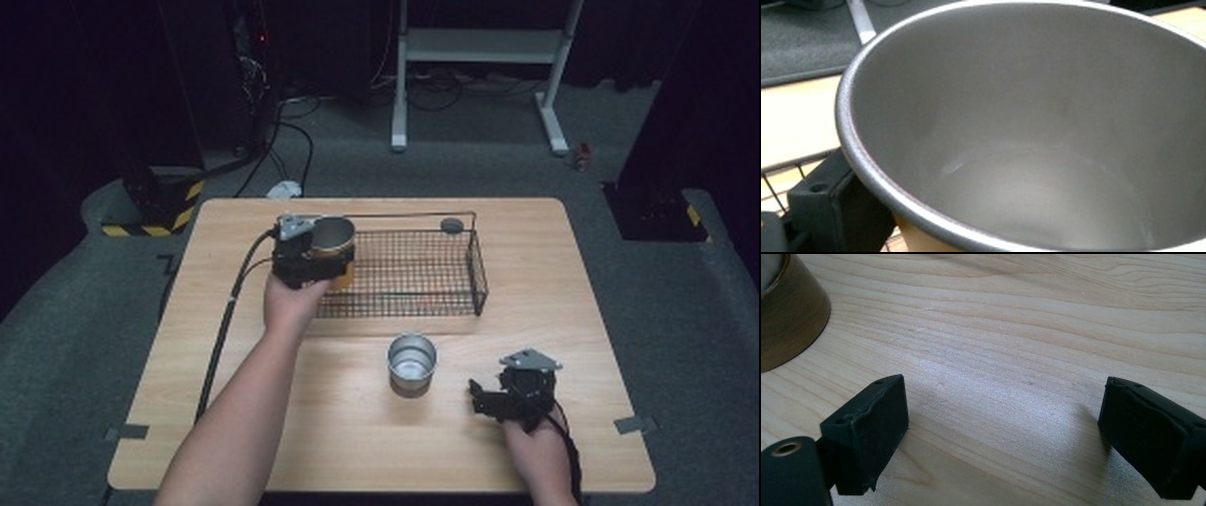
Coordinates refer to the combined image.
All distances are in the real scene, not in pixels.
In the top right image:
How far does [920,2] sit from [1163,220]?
176.8 cm

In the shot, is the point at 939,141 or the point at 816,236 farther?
the point at 939,141

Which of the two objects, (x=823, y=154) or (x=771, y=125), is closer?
(x=823, y=154)

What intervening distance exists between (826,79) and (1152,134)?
289 mm

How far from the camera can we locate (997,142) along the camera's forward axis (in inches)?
4.61

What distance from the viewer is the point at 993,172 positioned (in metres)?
0.12

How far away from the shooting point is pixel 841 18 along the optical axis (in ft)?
5.07

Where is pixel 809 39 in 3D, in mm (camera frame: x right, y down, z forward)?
(-685, -341, 1420)

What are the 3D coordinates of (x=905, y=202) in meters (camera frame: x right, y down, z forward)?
(-0.010, 0.010, 0.048)

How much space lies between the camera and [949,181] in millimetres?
111

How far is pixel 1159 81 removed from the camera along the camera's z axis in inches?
3.26

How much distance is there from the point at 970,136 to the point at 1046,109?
0.082 ft

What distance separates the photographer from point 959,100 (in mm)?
98

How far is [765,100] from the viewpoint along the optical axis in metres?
0.29

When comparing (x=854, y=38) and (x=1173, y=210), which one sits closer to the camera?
(x=1173, y=210)

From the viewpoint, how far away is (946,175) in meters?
0.11

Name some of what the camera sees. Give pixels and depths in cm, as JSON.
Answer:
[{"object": "steel cup", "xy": [1069, 170], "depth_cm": 12.0}]

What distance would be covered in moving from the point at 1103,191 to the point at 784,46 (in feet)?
5.00
